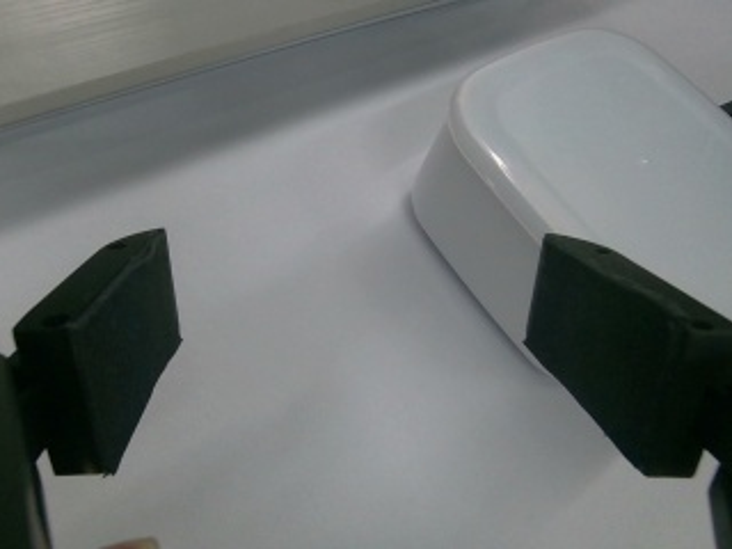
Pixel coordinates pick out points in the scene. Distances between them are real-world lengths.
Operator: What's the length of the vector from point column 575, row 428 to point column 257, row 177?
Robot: Approx. 0.17 meters.
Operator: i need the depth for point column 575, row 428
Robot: Approx. 0.20 meters.
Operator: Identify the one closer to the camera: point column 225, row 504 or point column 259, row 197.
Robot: Point column 225, row 504.
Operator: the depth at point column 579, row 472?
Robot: Approx. 0.20 meters.
